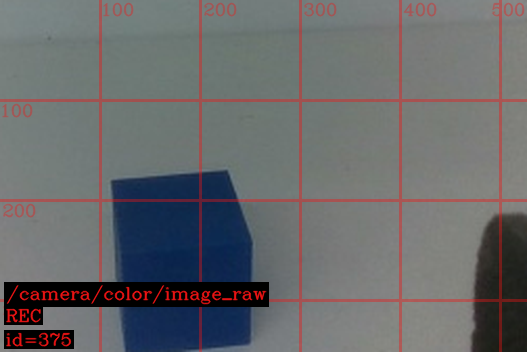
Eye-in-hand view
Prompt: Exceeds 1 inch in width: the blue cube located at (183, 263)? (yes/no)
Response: Yes.

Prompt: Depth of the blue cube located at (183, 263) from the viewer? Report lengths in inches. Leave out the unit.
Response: 14.0

